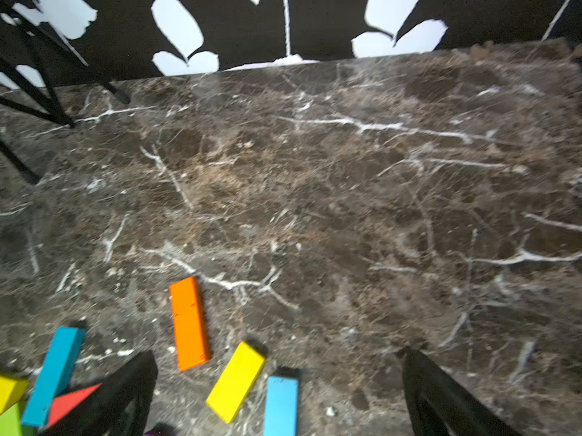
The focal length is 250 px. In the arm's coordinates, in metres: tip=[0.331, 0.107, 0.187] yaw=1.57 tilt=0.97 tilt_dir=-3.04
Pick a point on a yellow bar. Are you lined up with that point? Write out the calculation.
Yellow bar: pixel (230, 391)
Going straight down, the gripper lands at: (302, 366)
Gap right in the image ≈ -0.069 m
Gap up in the image ≈ -0.020 m
Image right, in the arm's axes = (cos(yaw), sin(yaw)) = (cos(1.57), sin(1.57)) = (0.001, 1.000)
Image up, in the arm's axes = (-sin(yaw), cos(yaw)) = (-1.000, 0.001)
Move = gap right × image right + gap up × image up = -0.069 × (0.001, 1.000) + (-0.020) × (-1.000, 0.001) = (0.020, -0.069) m
New position = tip + move = (0.331, 0.107) + (0.020, -0.069) = (0.351, 0.038) m
Length of the move = √(0.020² + (-0.069)²) = 0.072 m
Lined up (within 0.02 m)? 0.072 ≥ 0.02, so no
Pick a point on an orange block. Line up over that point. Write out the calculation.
Orange block: pixel (186, 303)
Going straight down, the gripper lands at: (302, 366)
Gap right in the image ≈ -0.128 m
Gap up in the image ≈ 0.058 m
Image right, in the arm's axes = (cos(yaw), sin(yaw)) = (cos(1.57), sin(1.57)) = (0.001, 1.000)
Image up, in the arm's axes = (-sin(yaw), cos(yaw)) = (-1.000, 0.001)
Move = gap right × image right + gap up × image up = -0.128 × (0.001, 1.000) + 0.058 × (-1.000, 0.001) = (-0.058, -0.128) m
New position = tip + move = (0.331, 0.107) + (-0.058, -0.128) = (0.273, -0.021) m
Length of the move = √((-0.058)² + (-0.128)²) = 0.141 m
Lined up before the move (within 0.02 m)? 0.141 ≥ 0.02, so no
